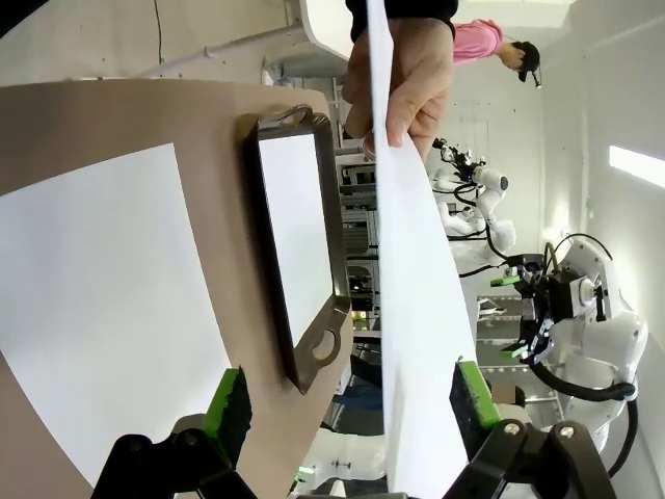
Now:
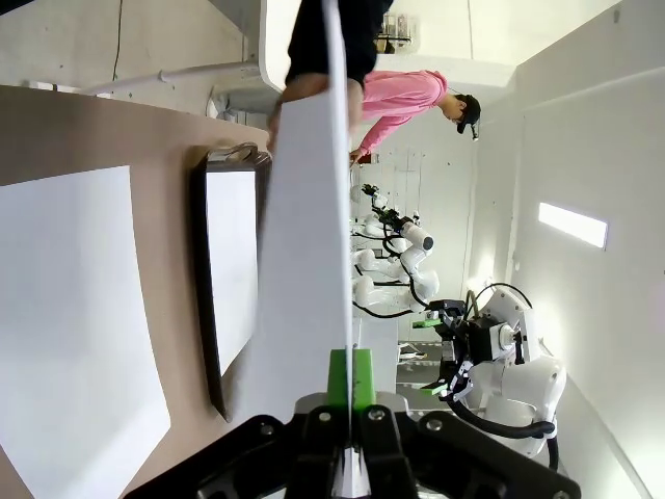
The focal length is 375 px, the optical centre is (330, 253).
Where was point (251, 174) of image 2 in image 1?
[310, 136]
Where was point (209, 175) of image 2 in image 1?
[262, 142]
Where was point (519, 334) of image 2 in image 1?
[599, 288]
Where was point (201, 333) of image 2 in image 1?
[270, 302]
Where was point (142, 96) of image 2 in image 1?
[193, 74]
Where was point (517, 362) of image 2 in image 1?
[599, 319]
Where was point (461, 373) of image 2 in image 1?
[542, 333]
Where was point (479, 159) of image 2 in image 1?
[544, 104]
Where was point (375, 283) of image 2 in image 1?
[450, 238]
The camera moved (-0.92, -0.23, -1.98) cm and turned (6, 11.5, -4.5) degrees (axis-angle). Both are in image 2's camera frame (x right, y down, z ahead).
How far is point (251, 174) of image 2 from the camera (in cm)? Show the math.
Same point in image 1: (310, 136)
Lens distortion: small
Without the rotation = (310, 136) rotated by (-6, -11.5, 4.5) degrees = (242, 171)
Disparity in x = 242 − 251 = -9 px, too small to triangulate
Depth ≈ 64.4 cm
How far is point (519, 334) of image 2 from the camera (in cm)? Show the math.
Same point in image 1: (599, 288)
Lens distortion: too large to triangulate
Depth ≈ 50.4 cm
